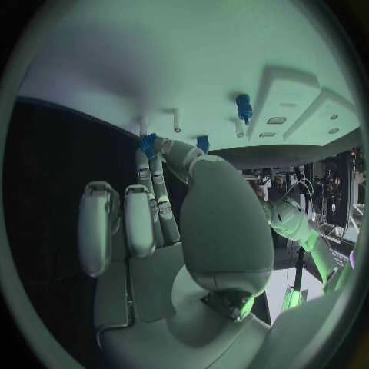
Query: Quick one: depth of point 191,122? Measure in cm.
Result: 12.5 cm
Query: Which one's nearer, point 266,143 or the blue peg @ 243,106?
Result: the blue peg @ 243,106
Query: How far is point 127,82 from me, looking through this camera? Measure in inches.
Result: 2.4 in
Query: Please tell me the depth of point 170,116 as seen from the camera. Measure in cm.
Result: 11.3 cm
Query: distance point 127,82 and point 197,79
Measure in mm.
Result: 55 mm
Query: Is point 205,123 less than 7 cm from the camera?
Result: nope
